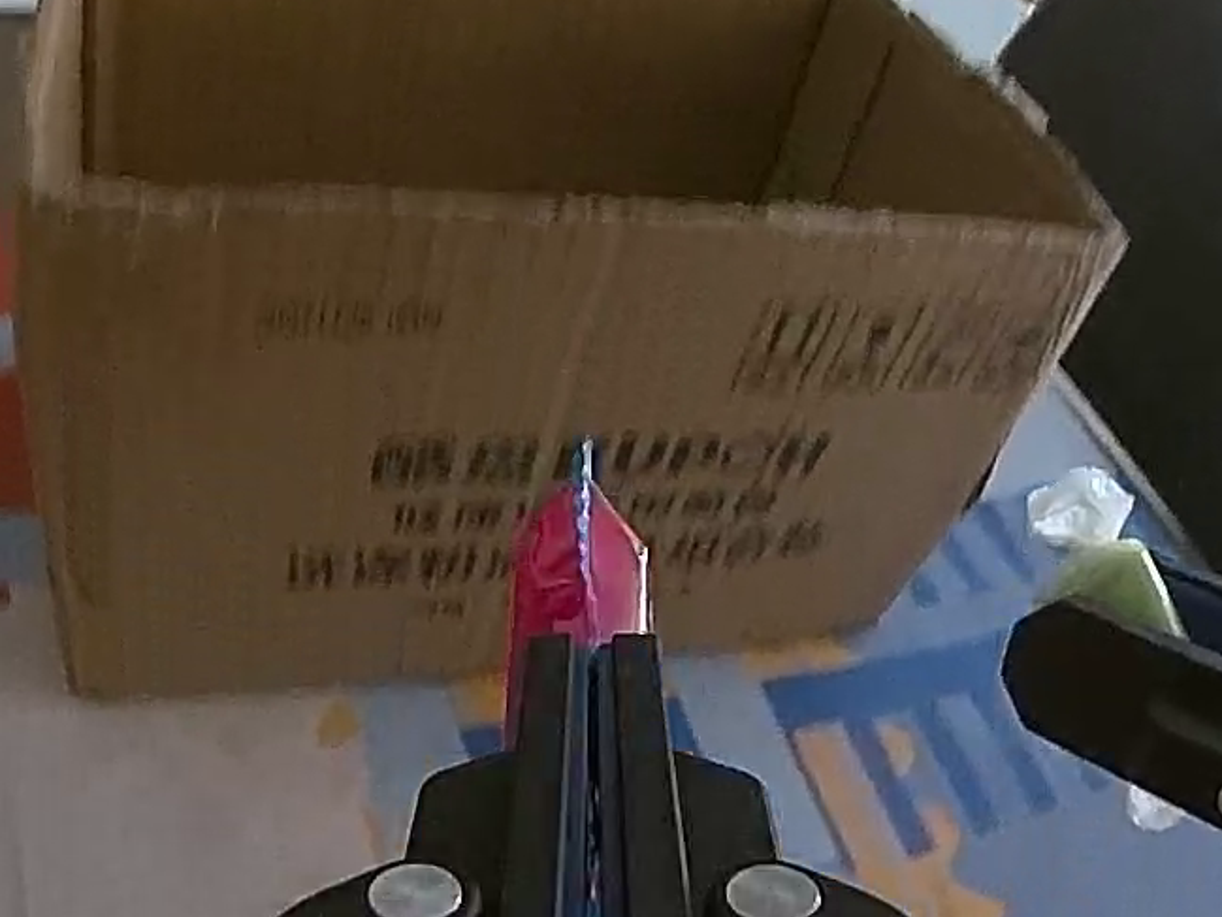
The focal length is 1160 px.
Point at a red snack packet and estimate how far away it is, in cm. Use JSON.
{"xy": [577, 560], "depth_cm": 13.1}
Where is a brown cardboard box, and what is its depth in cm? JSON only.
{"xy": [388, 204], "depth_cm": 18.2}
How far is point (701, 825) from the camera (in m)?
0.092
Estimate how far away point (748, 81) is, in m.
0.356
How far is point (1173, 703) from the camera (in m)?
0.118
